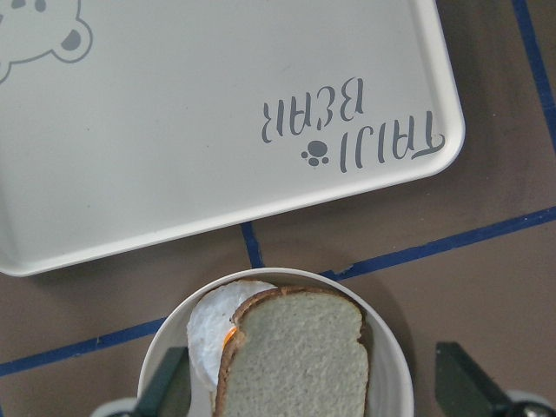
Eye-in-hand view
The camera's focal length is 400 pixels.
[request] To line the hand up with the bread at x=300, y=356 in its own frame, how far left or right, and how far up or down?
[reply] 0.1 centimeters right, then 5.2 centimeters down
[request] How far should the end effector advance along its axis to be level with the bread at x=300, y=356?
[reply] ~10.8 centimeters
